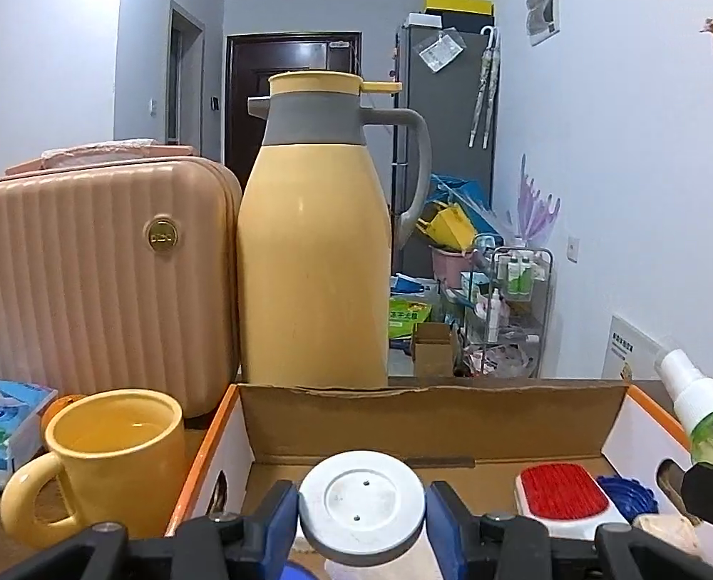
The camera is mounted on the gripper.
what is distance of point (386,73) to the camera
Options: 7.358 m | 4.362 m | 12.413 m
4.362 m
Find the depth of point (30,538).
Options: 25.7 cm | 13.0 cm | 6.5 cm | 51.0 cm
25.7 cm
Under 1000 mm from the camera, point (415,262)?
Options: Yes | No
No
